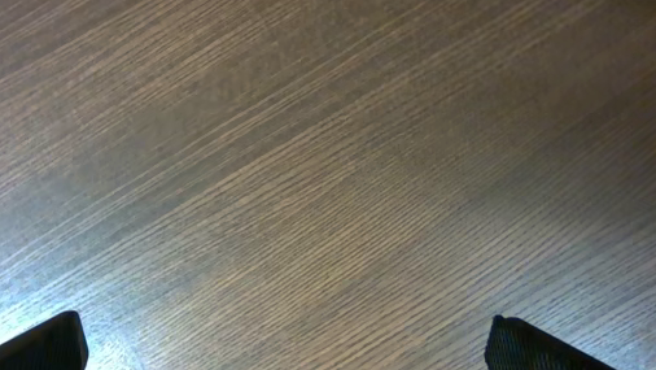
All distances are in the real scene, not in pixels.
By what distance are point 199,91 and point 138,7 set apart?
0.066 m

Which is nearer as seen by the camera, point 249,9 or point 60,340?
point 60,340

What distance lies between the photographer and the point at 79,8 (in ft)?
0.806

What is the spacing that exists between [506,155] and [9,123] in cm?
29.5

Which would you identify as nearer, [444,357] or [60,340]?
[60,340]

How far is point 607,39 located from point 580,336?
0.561 feet

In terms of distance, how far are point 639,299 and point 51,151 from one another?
348 millimetres

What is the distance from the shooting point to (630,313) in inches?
9.61

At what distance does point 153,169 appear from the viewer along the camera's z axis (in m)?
0.240

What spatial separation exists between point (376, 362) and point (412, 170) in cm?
10.9

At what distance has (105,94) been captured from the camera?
24.3 centimetres

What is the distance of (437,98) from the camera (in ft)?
0.818

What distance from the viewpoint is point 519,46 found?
9.97 inches

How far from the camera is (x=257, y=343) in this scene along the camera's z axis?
0.773ft

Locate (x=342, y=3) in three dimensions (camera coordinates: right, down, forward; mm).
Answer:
(9, -109, 252)

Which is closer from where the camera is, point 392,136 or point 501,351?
point 501,351

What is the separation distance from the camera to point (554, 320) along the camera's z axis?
24.2 centimetres

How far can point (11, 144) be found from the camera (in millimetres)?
238

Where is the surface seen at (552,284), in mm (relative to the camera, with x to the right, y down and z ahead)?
(125, 56, 244)

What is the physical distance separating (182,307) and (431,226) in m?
0.149

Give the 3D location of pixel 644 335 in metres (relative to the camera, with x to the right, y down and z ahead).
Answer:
(0.173, 0.082, 0.243)
